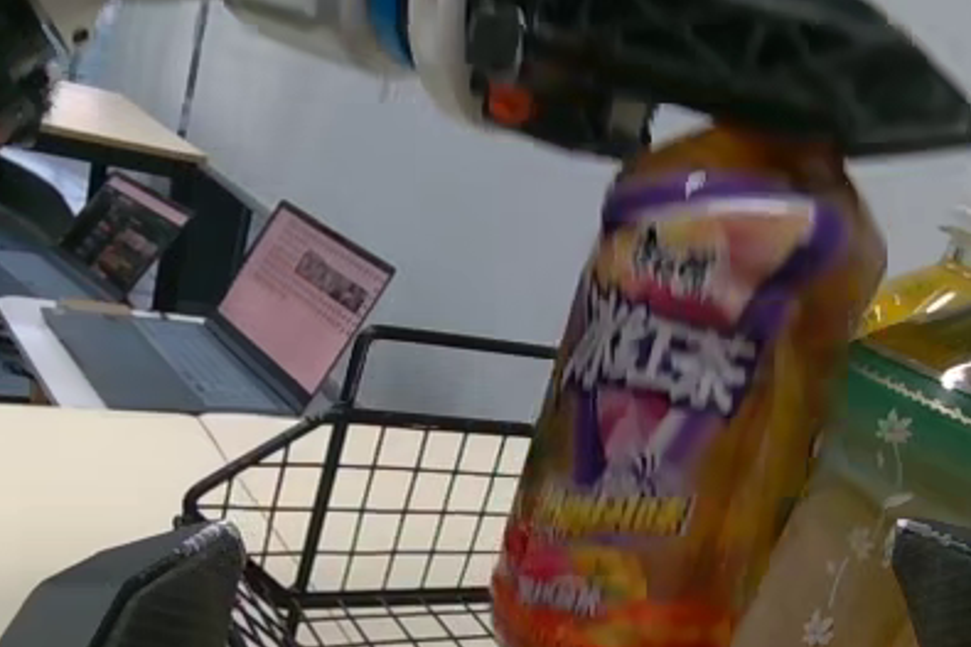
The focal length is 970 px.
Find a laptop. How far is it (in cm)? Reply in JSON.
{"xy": [306, 291], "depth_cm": 120.1}
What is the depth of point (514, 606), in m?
0.204
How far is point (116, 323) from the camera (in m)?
1.258
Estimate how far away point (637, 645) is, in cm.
18.9
